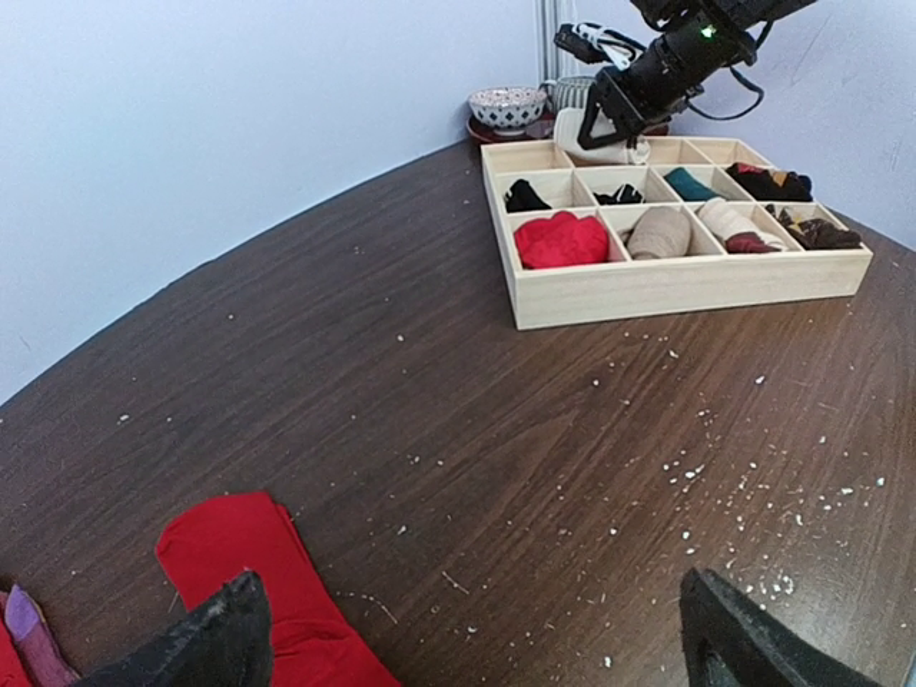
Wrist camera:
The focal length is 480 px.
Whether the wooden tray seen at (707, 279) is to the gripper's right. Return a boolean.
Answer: True
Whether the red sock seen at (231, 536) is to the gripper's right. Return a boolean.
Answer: False
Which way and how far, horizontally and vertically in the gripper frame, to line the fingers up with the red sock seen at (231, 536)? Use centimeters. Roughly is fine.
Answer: Go 14 cm to the left and 11 cm down.
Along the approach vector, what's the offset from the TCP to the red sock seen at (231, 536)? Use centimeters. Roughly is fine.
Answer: Estimated 11 cm.
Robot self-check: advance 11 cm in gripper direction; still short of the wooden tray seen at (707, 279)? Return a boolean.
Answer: True
